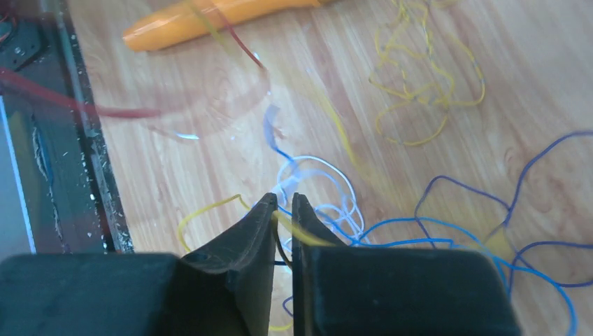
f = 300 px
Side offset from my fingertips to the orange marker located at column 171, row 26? Best guess: 10.8 cm to the left.
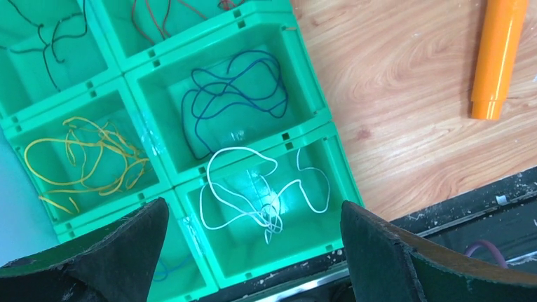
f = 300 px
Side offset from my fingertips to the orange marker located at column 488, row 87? Best guess: 25.4 cm to the right.
